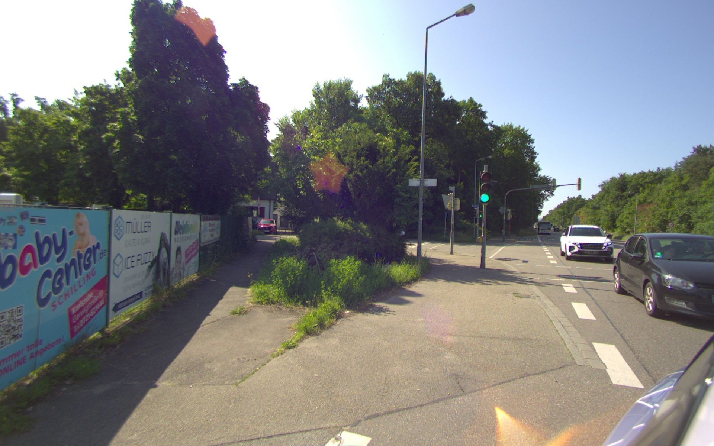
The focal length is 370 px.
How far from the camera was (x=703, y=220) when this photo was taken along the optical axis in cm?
4745

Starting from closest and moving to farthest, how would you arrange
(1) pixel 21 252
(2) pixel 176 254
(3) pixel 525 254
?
1. (1) pixel 21 252
2. (2) pixel 176 254
3. (3) pixel 525 254

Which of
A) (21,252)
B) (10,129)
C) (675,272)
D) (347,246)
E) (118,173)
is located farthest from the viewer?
(10,129)

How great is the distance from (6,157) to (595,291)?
2833 centimetres

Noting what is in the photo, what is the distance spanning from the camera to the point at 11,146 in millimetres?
20991

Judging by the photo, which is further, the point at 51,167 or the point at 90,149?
the point at 51,167

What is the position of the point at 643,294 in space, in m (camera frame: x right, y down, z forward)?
(5.52, 1.38, 6.99)

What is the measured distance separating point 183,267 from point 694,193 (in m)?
70.6

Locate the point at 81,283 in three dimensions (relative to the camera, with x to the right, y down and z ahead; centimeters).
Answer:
(-292, 68, 399)

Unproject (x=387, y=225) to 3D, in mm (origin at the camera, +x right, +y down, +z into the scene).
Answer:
(1349, 243, 13989)

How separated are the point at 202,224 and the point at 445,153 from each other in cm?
3974

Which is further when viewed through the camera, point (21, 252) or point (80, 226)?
point (80, 226)

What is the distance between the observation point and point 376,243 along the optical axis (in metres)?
12.5

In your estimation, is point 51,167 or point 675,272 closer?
point 675,272

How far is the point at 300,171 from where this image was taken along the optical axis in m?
14.7

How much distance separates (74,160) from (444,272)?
69.7 feet

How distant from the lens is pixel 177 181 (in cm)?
1415

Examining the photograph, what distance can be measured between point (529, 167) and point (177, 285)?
6137cm

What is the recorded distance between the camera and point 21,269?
120 inches

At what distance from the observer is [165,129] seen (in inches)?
538

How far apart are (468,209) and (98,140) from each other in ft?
153

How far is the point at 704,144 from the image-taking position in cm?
5354

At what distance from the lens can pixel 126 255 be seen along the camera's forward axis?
511 cm
